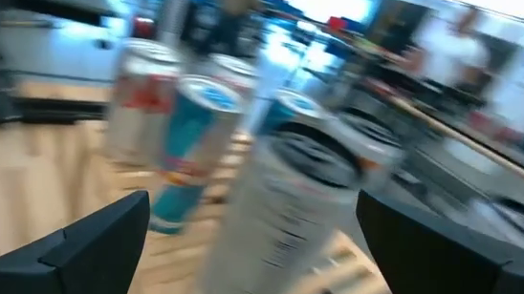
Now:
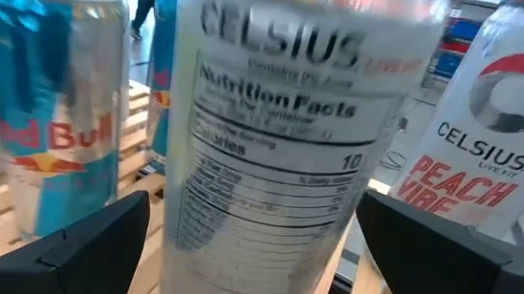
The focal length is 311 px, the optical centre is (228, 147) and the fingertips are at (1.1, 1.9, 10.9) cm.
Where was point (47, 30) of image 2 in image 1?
[200, 117]
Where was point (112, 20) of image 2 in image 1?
[233, 120]
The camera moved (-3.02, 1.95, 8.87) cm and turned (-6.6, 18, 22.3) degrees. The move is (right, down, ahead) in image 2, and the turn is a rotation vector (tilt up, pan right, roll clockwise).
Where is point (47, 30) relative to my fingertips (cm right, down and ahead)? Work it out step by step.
Match in image 1: (200, 117)
Lens distortion: small
Corrected for the turn = (200, 117) rotated by (6.6, -18, -22.3) degrees = (78, 111)
Disparity in y = 111 - 30 = 81 px
Pixels from centre = 111 - 147 = -36 px
Depth = (focal length · move down - pixels from centre · move ahead) / disparity = (311 · 1.95 - (-36) · 8.87) / 81 = (606.45 - (-319.32)) / 81 = 925.77 / 81 = 11.4 cm
Right of the camera = (x - centre x) · depth / focal length = (47 - 228) · 11.4 / 311 = -6.6 cm
Down from the camera = (y - centre y) · depth / focal length = (30 - 147) · 11.4 / 311 = -4.3 cm
From the fingertips = (right, down, depth) - fingertips = (-6.6, -4.3, 11.4) - (1.1, 1.9, 10.9) = (-7.7, -6.2, 0.5) cm
Between the fingers? no
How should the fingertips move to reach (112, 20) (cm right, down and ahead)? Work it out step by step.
Match in image 1: (233, 120)
Lens distortion: small
Corrected for the turn = (233, 120) rotated by (6.6, -18, -22.3) degrees = (115, 102)
Disparity in y = 102 - 20 = 82 px
Pixels from centre = 102 - 147 = -45 px
Depth = (focal length · move down - pixels from centre · move ahead) / disparity = (311 · 1.95 - (-45) · 8.87) / 82 = (606.45 - (-399.15)) / 82 = 1005.6 / 82 = 12.3 cm
Right of the camera = (x - centre x) · depth / focal length = (112 - 228) · 12.3 / 311 = -4.6 cm
Down from the camera = (y - centre y) · depth / focal length = (20 - 147) · 12.3 / 311 = -5.0 cm
From the fingertips = (right, down, depth) - fingertips = (-4.6, -5.0, 12.3) - (1.1, 1.9, 10.9) = (-5.7, -6.9, 1.4) cm
Between the fingers? no
